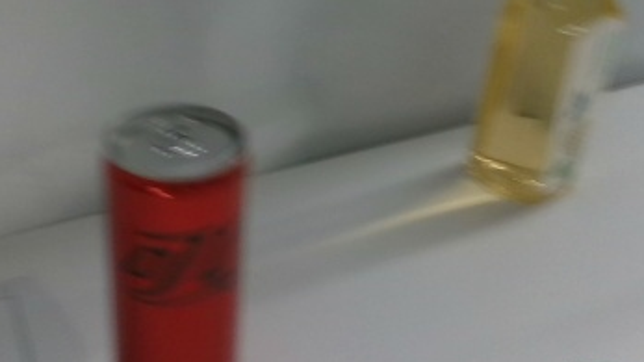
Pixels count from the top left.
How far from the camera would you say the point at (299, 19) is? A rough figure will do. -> Around 49 centimeters
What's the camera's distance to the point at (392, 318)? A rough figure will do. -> Around 47 centimeters
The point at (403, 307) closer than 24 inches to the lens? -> Yes
